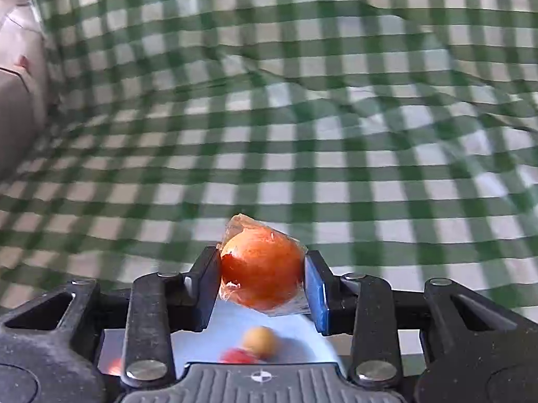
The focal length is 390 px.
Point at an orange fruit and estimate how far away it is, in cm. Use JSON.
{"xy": [262, 264], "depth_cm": 12.7}
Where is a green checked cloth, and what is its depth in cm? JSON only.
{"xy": [406, 51], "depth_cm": 51.9}
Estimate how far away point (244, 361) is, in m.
0.237
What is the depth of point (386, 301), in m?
0.081
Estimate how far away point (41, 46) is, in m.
0.563
